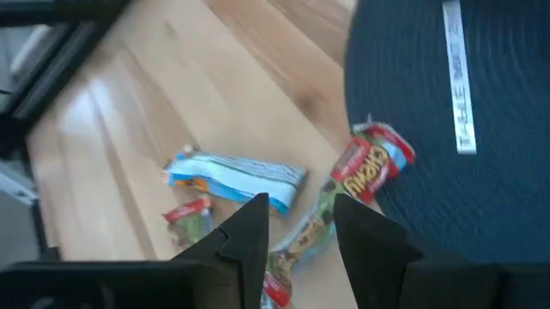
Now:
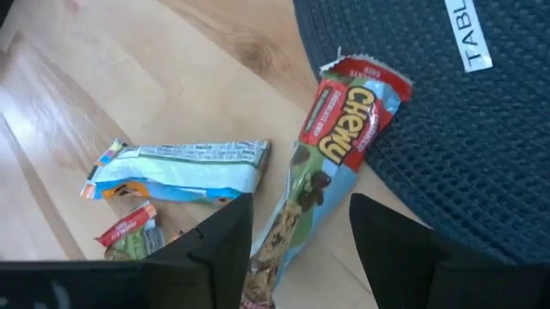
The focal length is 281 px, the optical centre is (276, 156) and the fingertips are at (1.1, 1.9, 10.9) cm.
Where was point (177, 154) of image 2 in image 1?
[237, 166]
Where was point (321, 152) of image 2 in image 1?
[344, 187]
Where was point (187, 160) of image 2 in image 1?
[244, 172]
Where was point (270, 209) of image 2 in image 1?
[300, 217]
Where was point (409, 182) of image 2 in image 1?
[403, 220]
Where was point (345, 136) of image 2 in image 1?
[362, 179]
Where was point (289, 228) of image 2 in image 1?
[313, 234]
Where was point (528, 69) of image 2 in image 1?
[499, 160]
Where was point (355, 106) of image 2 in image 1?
[373, 159]
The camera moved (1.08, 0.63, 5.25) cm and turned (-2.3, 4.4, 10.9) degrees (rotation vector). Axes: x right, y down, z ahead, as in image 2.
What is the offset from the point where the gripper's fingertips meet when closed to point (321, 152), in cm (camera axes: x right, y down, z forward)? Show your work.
Same point in image 1: (344, 187)
Lens distortion: small
Corrected for the turn = (344, 187) rotated by (2.3, -4.4, -10.9) degrees = (325, 164)
Shift in y = 164 − 152 = 12 px
Pixels from centre = 164 − 156 = 8 px
Depth = (focal length × move down − pixels from centre × move ahead) ÷ shift = (281 × 0.63 − 8 × 5.25) ÷ 12 = (177.03 − 42) ÷ 12 = 135.03 ÷ 12 = 11.3 cm
Right of the camera = (x − centre x) × depth ÷ focal length = (321 − 276) × 11.3 ÷ 281 = 1.8 cm
Down from the camera = (y − centre y) × depth ÷ focal length = (152 − 156) × 11.3 ÷ 281 = -0.2 cm
Offset = (right, down, depth) − fingertips = (1.8, -0.2, 11.3) − (1.1, 1.9, 10.9) = (0.7, -2.1, 0.4) cm
Between the fingers? maybe
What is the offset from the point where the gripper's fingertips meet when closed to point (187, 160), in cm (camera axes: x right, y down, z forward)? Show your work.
Same point in image 1: (244, 172)
Lens distortion: small
Corrected for the turn = (244, 172) rotated by (2.3, -4.4, -10.9) degrees = (225, 169)
Shift in x = 225 − 187 = 38 px
Pixels from centre = 225 − 276 = -51 px
Depth = (focal length × move right − pixels from centre × move ahead) ÷ shift = (281 × 1.08 − (-51) × 5.25) ÷ 38 = (303.48 − (-267.75)) ÷ 38 = 571.23 ÷ 38 = 15.0 cm
Right of the camera = (x − centre x) × depth ÷ focal length = (187 − 276) × 15.0 ÷ 281 = -4.8 cm
Down from the camera = (y − centre y) × depth ÷ focal length = (160 − 156) × 15.0 ÷ 281 = 0.2 cm
Offset = (right, down, depth) − fingertips = (-4.8, 0.2, 15.0) − (1.1, 1.9, 10.9) = (-5.9, -1.7, 4.1) cm
Between the fingers? no
